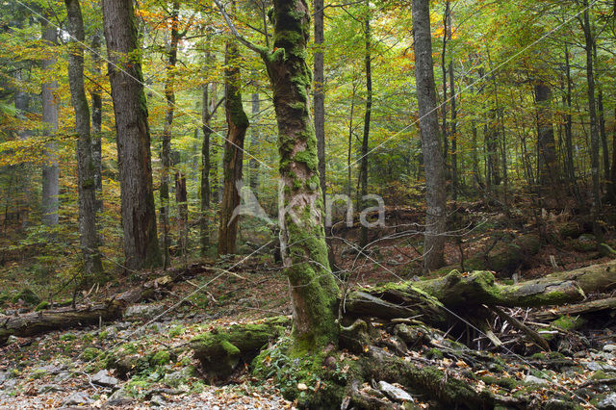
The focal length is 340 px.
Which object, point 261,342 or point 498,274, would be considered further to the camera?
point 498,274

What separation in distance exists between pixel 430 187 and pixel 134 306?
6.04 metres

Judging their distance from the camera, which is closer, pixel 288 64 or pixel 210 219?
pixel 288 64

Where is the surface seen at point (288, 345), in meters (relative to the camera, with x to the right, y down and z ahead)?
(-0.21, 1.49, 3.59)

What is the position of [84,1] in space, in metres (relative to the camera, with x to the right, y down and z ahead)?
(-7.06, -6.43, 10.76)

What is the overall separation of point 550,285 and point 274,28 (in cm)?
416

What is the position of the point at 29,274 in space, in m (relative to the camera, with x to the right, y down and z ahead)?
(-9.34, 2.34, 11.42)

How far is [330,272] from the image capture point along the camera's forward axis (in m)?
3.15

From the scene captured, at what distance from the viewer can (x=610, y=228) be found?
7.68 meters

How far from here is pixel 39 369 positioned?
4.23 meters

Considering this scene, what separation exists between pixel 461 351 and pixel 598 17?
8.52 m

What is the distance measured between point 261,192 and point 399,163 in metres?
6.90

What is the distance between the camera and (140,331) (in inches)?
199

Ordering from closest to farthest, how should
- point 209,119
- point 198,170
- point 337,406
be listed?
point 337,406
point 209,119
point 198,170

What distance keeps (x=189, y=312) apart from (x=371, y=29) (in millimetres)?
8855

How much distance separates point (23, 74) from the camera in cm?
1692

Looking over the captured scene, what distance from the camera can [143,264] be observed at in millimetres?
8086

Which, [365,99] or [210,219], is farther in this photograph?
[210,219]

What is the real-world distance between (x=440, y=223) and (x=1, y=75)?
17528 mm

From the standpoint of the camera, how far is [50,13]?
40.0 feet

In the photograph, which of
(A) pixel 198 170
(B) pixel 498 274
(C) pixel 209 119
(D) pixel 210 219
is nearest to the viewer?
(B) pixel 498 274

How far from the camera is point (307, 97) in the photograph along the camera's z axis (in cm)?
364

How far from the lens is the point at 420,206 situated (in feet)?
35.2
